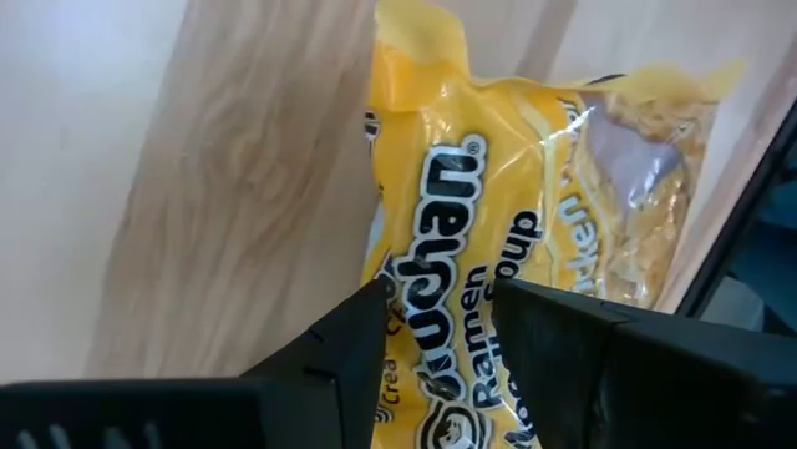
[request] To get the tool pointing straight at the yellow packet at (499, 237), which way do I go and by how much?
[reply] 0.5 inches to the right and 0.8 inches up
